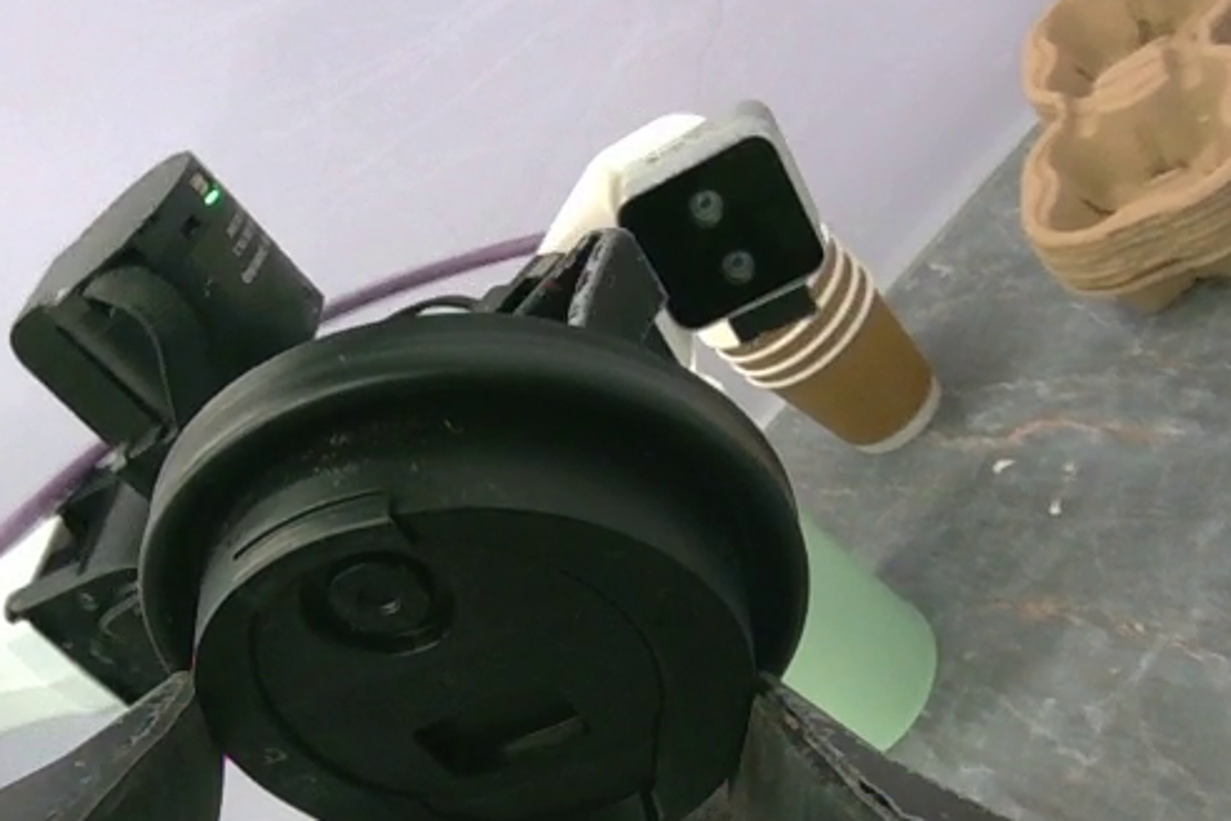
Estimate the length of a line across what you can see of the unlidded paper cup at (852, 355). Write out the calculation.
Actual size ≈ 7.3 cm
Opposite edges: (799, 408), (894, 315)
Size in pixels = √((894 − 799)² + (408 − 315)²) = 133 px
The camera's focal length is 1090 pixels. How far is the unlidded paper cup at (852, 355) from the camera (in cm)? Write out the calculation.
Distance from the camera = focal length × actual size / size in pixels = 1090 × 7.3 / 133 = 59.8 cm
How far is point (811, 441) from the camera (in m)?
0.71
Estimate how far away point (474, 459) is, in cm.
11.7
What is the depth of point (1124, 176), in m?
0.55
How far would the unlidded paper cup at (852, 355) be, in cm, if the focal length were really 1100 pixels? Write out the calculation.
Distance from the camera = focal length × actual size / size in pixels = 1100 × 7.3 / 133 = 60.4 cm
